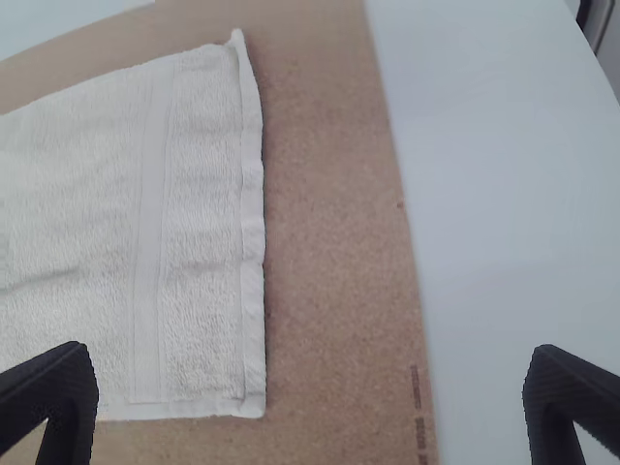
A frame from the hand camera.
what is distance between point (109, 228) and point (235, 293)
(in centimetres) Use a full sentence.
Going straight from point (109, 228) to point (235, 293) covers 9.3 centimetres.
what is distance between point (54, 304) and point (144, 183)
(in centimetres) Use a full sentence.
Going straight from point (54, 304) to point (144, 183) covers 9.7 centimetres.
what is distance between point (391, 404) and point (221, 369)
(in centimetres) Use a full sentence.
Going straight from point (391, 404) to point (221, 369) covers 9.0 centimetres.
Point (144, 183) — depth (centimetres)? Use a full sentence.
Point (144, 183) is at a depth of 31.8 centimetres.
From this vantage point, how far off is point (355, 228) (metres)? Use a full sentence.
The range from the camera to point (355, 228) is 0.309 metres.
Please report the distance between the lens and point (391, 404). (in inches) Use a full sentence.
The distance between the lens and point (391, 404) is 10.3 inches.
